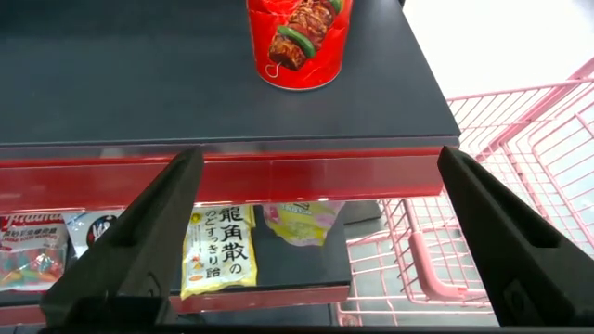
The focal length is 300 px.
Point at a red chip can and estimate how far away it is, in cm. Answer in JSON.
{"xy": [300, 27], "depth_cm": 18.9}
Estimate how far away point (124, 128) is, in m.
0.200
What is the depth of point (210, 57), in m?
0.244
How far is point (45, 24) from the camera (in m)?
0.262
